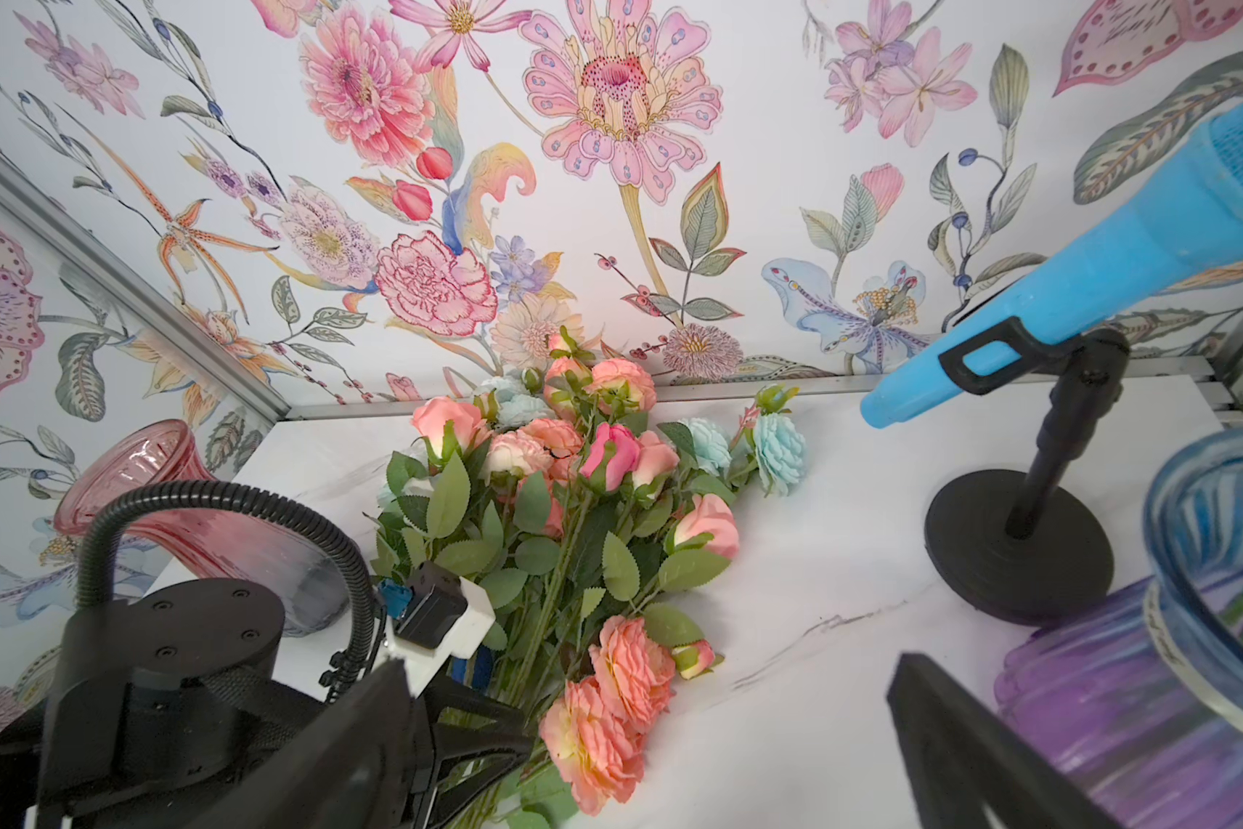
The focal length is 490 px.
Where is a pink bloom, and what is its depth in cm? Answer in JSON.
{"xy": [623, 80], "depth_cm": 36.1}
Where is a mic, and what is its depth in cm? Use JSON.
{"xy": [1199, 228], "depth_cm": 17.0}
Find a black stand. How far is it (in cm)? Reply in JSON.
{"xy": [1020, 552], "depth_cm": 34.7}
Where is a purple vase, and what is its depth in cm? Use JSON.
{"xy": [1180, 770], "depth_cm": 19.9}
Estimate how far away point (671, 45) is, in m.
0.34
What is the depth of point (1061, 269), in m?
0.22
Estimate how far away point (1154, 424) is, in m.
0.39
